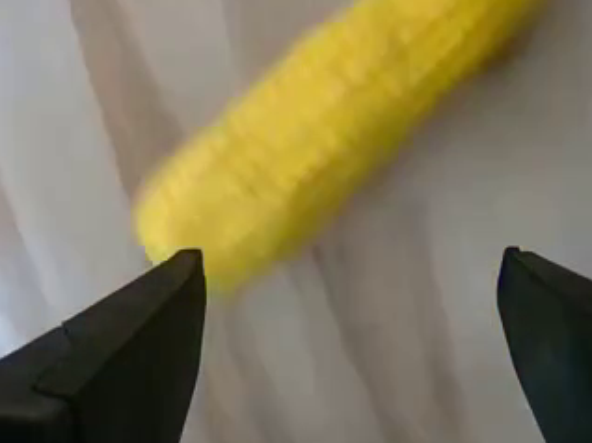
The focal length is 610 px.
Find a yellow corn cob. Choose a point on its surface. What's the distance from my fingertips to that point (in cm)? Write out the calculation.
Where the fingertips would meet: pixel (355, 275), depth ≈ 11.0 cm
Yellow corn cob: pixel (254, 183), depth ≈ 13.6 cm
Forward = object depth − fingertip depth = 13.6 − 11.0 = 2.6 cm
Right of the fingertips ≈ -2.0 cm
Down from the fingertips ≈ -1.6 cm
Total distance = √(forward² + right² + down²) = √(2.6² + (-2.0)² + (-1.6)²) = 3.6 cm
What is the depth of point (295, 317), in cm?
18.5
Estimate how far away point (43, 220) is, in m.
0.20
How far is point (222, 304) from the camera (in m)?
0.19
